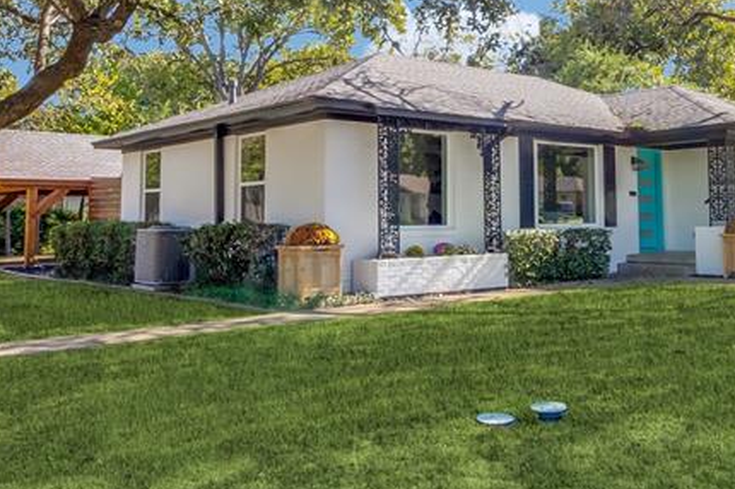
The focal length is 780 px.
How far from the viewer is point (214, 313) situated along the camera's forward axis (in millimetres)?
10592

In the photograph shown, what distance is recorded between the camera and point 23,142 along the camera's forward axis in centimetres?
2205

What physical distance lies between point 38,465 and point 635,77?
24.3 m

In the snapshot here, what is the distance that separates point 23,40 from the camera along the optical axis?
13.3m

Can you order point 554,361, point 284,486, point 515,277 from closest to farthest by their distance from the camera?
point 284,486, point 554,361, point 515,277

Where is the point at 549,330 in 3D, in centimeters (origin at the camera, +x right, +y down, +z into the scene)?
(193, 88, 804)

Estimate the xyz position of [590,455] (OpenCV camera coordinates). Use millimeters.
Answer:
(1235, 1140, 4246)

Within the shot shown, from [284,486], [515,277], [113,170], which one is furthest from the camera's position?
[113,170]

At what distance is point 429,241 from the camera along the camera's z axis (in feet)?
41.8

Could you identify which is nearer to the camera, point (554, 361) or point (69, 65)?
point (554, 361)

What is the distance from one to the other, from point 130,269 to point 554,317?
9676 millimetres

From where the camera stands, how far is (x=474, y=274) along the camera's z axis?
12.5 meters

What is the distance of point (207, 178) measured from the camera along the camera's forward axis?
15.1m

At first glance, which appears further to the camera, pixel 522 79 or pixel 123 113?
pixel 123 113

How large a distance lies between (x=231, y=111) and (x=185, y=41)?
56.8 inches

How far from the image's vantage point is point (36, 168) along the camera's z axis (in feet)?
69.0

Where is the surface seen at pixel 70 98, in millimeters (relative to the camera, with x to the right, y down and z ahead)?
(-10647, -5449, 29338)

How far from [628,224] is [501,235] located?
333 cm

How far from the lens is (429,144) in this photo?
42.0ft

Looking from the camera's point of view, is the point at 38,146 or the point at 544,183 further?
the point at 38,146

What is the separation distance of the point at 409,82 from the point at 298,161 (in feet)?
7.95

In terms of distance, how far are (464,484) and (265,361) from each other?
3.47 meters

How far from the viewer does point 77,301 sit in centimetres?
1209
